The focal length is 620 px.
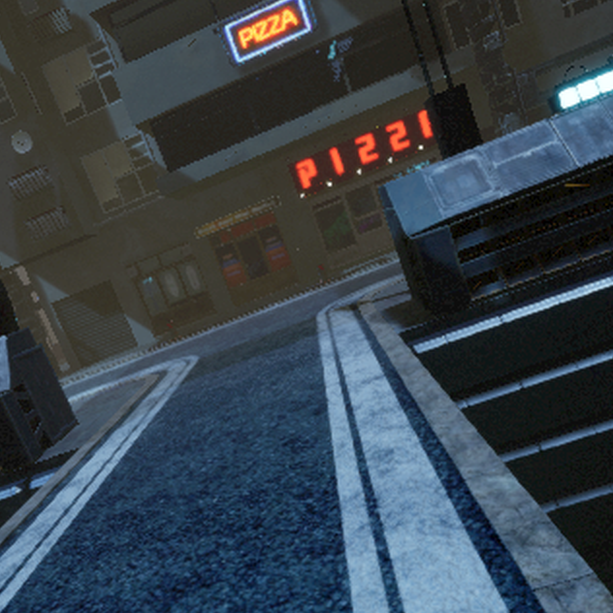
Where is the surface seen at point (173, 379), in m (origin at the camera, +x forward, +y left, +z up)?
(12.19, 2.70, -1.51)

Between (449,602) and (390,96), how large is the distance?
53.2ft

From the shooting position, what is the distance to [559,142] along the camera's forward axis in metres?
9.04

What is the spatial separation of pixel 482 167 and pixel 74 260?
51.6ft

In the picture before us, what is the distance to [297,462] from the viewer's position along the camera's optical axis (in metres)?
5.37

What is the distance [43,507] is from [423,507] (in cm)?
494

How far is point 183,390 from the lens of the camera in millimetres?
10595

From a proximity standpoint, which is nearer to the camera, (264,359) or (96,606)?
(96,606)

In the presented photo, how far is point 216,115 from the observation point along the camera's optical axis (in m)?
17.9

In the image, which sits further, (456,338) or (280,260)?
(280,260)

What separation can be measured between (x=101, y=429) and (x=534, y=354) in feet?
21.7

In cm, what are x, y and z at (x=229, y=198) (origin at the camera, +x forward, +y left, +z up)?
(2076, 261, 339)

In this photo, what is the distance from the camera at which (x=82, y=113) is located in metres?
20.5

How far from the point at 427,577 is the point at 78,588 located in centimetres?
274

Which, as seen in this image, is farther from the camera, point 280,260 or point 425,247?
point 280,260

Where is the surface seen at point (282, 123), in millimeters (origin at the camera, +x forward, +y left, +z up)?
(17821, 765, 4908)

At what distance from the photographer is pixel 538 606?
2.71m

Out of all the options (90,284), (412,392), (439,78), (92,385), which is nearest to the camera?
(412,392)

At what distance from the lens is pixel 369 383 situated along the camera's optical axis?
7.03m

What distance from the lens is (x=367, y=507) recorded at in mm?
4112

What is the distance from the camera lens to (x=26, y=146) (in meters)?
19.0

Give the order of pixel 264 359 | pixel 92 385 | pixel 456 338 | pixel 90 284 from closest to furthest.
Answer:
1. pixel 456 338
2. pixel 264 359
3. pixel 92 385
4. pixel 90 284

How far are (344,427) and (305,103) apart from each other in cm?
1370
